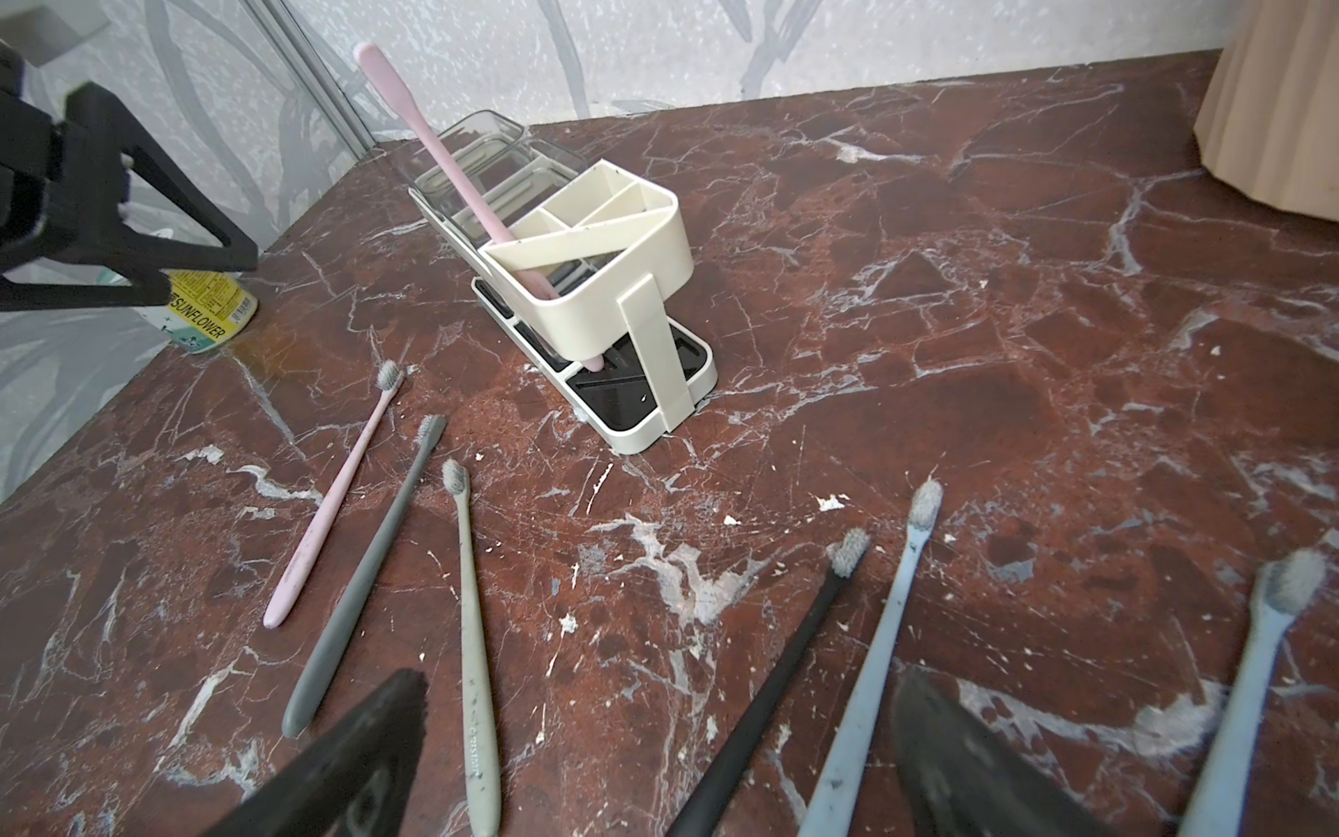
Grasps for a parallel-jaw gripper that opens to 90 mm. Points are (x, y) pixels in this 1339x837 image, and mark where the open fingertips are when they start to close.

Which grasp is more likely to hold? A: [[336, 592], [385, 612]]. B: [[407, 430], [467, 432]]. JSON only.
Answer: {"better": "A", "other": "off_balance"}

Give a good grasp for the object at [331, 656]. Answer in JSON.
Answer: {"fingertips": [[344, 564], [408, 569]]}

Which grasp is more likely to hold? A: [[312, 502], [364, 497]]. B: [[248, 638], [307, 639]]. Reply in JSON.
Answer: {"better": "A", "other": "slips"}

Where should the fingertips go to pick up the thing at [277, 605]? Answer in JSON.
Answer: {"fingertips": [[315, 489], [377, 481]]}

